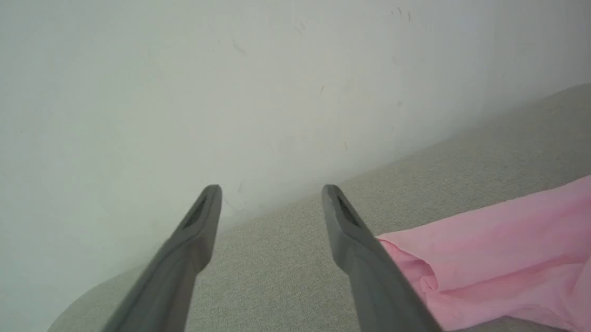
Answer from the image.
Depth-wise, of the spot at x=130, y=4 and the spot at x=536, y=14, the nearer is the spot at x=130, y=4.
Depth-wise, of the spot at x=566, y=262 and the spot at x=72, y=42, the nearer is the spot at x=566, y=262.
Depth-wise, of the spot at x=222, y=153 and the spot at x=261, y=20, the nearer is the spot at x=261, y=20.
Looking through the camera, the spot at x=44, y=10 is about 30.0 centimetres away.
